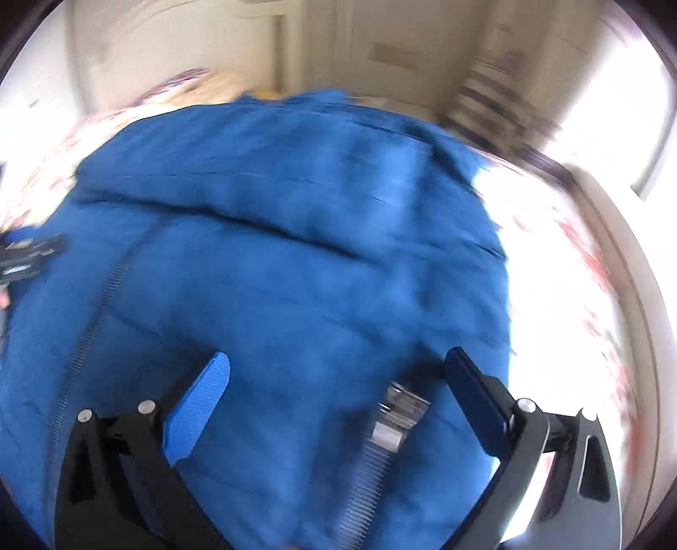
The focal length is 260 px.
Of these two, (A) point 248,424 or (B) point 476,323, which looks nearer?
(A) point 248,424

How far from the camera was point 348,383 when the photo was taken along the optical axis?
0.375ft

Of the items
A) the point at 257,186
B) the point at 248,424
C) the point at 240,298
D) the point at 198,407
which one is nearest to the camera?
the point at 198,407

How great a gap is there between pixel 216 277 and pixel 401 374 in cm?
11.3

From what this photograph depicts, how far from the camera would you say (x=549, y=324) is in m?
0.158

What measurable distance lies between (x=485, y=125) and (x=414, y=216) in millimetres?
649

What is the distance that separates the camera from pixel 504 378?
0.379 ft

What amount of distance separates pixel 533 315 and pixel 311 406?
17.8 centimetres

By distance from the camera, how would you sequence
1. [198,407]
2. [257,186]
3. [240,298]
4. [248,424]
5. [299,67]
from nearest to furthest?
[198,407] → [248,424] → [240,298] → [257,186] → [299,67]

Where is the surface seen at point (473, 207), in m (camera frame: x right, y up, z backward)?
(0.106, 0.056, -0.178)

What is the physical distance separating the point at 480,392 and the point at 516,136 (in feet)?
2.008

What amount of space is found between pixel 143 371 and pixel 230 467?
0.070 meters

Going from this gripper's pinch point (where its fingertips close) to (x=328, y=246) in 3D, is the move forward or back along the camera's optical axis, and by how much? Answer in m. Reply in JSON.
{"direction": "forward", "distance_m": 0.027}

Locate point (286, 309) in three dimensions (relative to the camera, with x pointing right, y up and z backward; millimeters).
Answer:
(-26, -16, -131)

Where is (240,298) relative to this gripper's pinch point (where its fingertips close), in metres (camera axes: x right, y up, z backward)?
(-0.053, 0.026, -0.003)

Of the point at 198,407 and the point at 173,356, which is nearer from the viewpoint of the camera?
the point at 198,407

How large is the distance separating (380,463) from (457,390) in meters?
0.047

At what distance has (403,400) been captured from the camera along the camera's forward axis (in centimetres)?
11.1

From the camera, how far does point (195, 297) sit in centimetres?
13.1

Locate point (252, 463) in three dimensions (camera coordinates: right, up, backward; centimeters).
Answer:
(-3.7, -8.0, -8.8)

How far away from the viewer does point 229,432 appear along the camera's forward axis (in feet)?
0.308

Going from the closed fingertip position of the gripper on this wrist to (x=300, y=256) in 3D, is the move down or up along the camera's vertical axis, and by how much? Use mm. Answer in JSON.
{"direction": "up", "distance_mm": 50}

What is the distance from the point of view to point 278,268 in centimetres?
14.5

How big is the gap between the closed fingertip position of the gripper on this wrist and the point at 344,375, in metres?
0.016

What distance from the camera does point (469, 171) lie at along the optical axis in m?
0.200

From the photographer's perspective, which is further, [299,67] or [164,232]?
[299,67]

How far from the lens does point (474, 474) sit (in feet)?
0.282
